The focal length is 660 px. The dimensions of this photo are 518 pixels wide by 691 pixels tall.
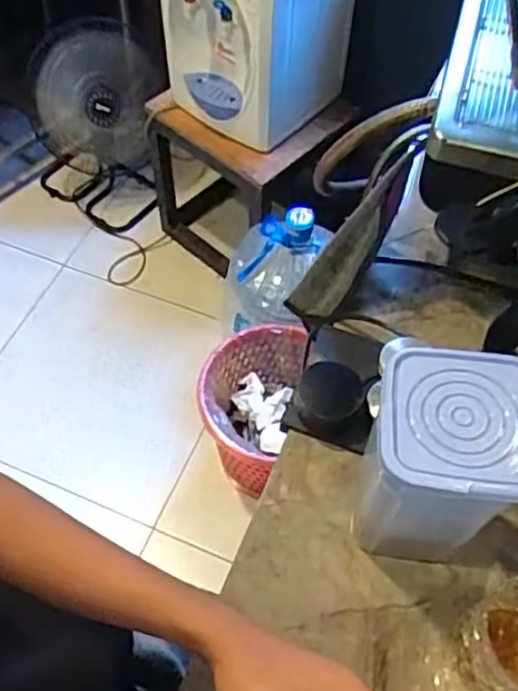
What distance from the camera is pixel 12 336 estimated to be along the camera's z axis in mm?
1875

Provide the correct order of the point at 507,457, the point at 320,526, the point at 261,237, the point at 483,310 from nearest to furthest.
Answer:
1. the point at 507,457
2. the point at 320,526
3. the point at 483,310
4. the point at 261,237

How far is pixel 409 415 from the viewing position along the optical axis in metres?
0.45

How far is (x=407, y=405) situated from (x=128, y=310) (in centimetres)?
149.2

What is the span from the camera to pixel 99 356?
1.83m

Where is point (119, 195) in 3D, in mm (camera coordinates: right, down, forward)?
(-428, -454, 2026)

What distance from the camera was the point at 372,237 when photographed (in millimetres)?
686

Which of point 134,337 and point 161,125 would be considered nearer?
point 161,125

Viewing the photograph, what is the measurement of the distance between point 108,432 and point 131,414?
0.08 m

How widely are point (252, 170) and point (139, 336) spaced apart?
55.9 centimetres

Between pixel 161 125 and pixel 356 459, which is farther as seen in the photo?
pixel 161 125

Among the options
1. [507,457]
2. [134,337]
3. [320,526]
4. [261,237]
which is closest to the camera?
[507,457]

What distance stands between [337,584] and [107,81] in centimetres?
154.1

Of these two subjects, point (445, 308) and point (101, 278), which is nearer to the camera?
point (445, 308)

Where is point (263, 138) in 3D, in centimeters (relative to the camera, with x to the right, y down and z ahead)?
(0.9, -46.2, 150.8)

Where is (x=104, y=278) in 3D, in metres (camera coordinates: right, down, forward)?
(-0.445, -0.191, 1.895)

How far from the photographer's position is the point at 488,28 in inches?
28.48

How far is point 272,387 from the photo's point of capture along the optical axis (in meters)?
1.54

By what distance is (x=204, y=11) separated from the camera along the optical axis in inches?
51.80

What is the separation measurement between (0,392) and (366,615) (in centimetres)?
149.3

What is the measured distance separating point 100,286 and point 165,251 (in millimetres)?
219

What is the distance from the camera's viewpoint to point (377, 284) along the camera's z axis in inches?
28.78

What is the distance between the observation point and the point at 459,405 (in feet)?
1.46
